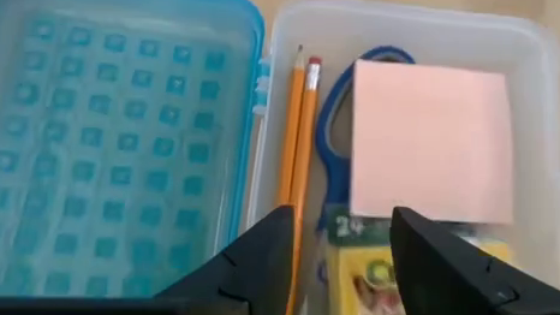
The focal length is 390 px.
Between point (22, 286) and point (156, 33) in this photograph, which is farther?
point (156, 33)

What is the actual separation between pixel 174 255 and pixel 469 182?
0.14 m

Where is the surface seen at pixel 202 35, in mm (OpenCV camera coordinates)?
(-40, -64, 208)

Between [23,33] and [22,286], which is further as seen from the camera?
[23,33]

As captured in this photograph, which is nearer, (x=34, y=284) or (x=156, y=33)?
(x=34, y=284)

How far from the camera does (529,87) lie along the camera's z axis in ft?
0.63

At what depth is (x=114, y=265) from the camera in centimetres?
18.3

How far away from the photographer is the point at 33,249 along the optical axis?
7.22 inches

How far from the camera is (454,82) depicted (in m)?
0.18

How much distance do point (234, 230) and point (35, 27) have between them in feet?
0.47

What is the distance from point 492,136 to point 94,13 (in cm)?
20.9

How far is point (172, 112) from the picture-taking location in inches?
7.88

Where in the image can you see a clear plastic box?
[534,119]

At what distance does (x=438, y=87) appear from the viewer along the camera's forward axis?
0.18m

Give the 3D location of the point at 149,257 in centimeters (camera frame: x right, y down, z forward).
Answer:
(-6.0, 4.6, 18.4)

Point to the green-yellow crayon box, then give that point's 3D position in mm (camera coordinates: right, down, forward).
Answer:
[371, 287], at (35, 50, 147)

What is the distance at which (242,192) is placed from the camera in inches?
7.37

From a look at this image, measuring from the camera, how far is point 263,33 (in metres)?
0.19

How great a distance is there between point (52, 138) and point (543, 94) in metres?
0.25
